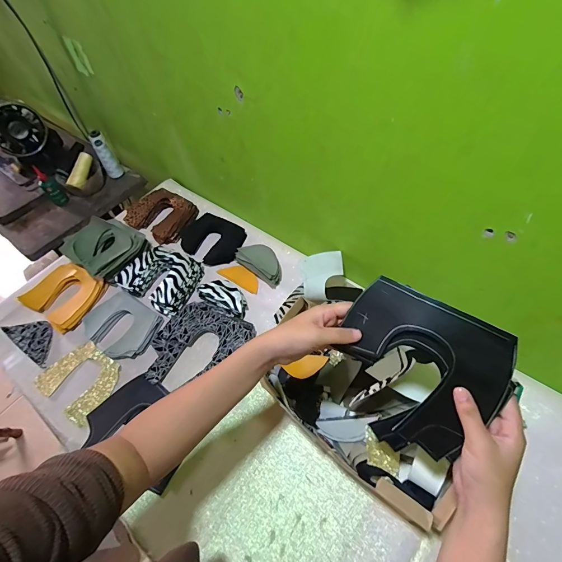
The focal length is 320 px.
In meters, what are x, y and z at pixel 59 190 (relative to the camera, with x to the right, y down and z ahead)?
(-0.634, -0.260, 0.914)

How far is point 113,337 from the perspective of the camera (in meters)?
0.691

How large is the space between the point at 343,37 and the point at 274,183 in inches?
12.53

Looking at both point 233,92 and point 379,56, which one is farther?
point 233,92

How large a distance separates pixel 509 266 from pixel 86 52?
103.3 cm

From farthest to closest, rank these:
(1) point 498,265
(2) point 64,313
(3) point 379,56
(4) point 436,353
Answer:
(2) point 64,313 > (1) point 498,265 > (3) point 379,56 > (4) point 436,353

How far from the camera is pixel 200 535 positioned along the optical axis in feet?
1.590

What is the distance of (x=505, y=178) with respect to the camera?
38.1 centimetres

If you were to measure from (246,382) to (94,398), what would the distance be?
1.341 feet

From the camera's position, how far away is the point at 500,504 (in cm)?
29.7

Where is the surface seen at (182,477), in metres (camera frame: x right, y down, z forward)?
(-0.164, 0.327, 0.533)

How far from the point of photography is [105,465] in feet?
0.959

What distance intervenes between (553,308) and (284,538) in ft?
1.690

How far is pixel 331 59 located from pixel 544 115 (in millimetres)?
260

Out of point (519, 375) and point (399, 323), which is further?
point (519, 375)

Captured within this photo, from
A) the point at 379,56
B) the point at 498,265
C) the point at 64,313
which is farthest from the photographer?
the point at 64,313

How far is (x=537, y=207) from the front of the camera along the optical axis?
379 millimetres

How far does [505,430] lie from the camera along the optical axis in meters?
0.317

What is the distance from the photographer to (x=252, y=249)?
0.748m

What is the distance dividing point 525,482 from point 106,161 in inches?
46.74

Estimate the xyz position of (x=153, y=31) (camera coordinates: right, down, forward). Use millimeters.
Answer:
(-226, -444, 569)

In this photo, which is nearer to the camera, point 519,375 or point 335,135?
point 335,135

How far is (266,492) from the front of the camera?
1.689 feet
